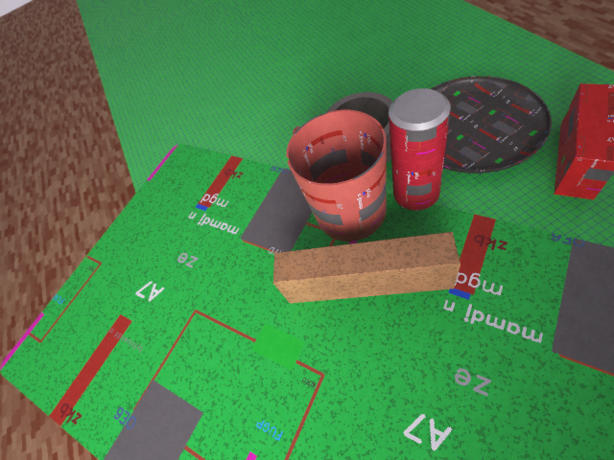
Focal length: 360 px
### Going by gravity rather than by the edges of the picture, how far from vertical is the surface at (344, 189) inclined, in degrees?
2 degrees

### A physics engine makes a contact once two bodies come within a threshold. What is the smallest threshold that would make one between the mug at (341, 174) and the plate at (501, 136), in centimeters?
6.7 centimeters

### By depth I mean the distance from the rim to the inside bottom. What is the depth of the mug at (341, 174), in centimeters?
10.9 centimeters

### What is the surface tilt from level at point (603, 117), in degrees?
0 degrees

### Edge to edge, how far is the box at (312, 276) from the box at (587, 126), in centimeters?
13.9 centimeters

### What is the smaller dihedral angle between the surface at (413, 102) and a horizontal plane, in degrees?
0 degrees

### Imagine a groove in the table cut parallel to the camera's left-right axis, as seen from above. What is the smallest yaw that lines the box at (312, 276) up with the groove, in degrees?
0 degrees

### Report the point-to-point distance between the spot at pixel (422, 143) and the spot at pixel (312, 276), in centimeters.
15.8 centimeters

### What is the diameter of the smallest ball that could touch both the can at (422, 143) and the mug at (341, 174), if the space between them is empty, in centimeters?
0.6 centimeters

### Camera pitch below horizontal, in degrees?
56 degrees

